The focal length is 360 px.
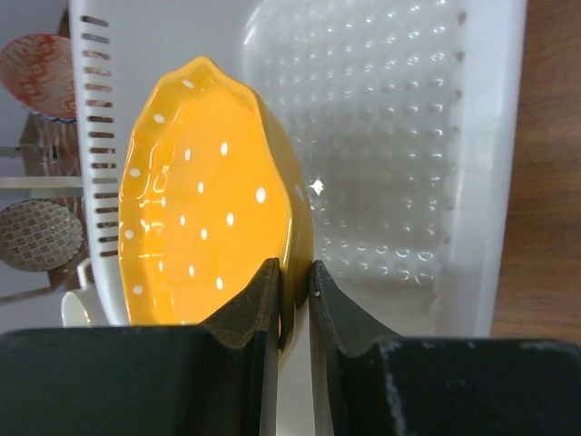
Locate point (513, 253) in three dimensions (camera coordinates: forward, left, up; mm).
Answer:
(238, -145, -20)

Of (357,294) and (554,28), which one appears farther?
(357,294)

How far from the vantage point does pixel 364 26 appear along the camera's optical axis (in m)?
0.278

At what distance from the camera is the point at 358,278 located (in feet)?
1.014

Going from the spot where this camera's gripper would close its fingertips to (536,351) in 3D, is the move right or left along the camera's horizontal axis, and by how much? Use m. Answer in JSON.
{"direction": "right", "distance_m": 0.024}

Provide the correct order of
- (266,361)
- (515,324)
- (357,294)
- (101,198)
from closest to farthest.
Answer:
(266,361) < (515,324) < (101,198) < (357,294)

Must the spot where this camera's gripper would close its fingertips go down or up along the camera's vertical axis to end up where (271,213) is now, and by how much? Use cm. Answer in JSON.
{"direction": "up", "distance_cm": 2.3}

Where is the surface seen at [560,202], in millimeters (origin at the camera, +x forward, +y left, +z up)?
(219, -163, 13)

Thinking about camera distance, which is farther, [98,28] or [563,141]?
[98,28]

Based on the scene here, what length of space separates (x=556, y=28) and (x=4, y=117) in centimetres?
76.2

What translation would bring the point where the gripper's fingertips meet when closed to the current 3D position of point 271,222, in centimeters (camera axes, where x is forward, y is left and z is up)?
(2.7, 1.1, 1.9)

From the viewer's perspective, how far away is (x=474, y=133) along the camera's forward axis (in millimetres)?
112

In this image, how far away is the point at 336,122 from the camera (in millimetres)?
304

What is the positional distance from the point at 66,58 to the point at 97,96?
0.256m

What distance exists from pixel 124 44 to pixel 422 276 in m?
0.293

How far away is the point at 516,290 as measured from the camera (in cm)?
24.0

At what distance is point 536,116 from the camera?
22.1 cm

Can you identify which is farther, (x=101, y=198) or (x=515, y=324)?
(x=101, y=198)

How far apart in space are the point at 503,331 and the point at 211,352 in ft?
0.873

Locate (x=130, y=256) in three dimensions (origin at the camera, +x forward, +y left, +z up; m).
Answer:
(0.257, 0.121, -0.024)

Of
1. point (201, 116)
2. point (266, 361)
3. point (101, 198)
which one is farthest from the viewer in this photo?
point (101, 198)

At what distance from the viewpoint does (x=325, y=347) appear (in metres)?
0.072

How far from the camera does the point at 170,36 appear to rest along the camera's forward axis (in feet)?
0.967

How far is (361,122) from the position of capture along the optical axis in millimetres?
290

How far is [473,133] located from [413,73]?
0.171 m

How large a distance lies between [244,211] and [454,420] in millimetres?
167

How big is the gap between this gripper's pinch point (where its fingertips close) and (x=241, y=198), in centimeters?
5.9
